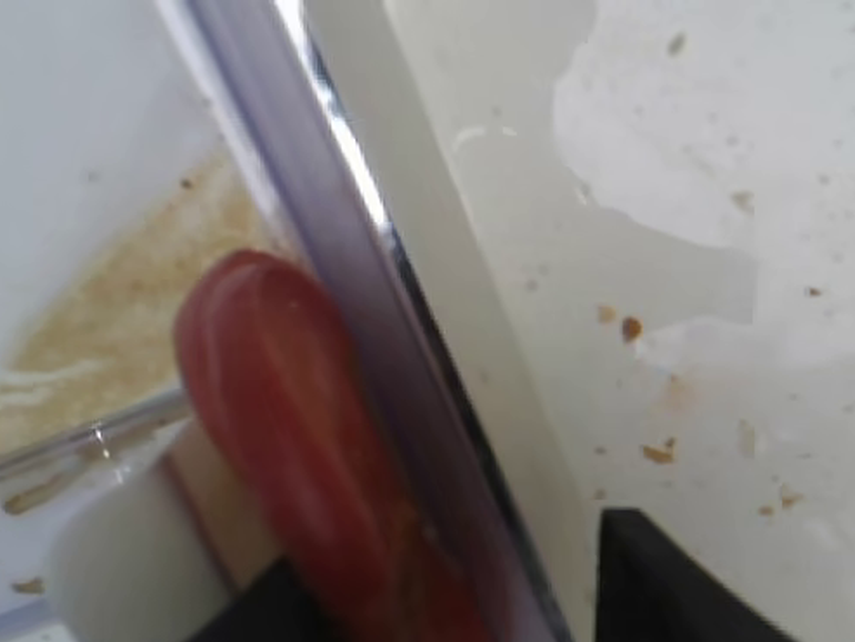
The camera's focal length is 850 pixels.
To line the hand up with the cream tray seen at (821, 209), how far left or right, and how far up or down? Use m. Return JSON. Positive means right and down. Answer: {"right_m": 0.056, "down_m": -0.045}
How far in front of the end effector tip, along its axis, is the cream tray seen at (821, 209)? Use m. Return JSON. Answer: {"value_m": 0.038}
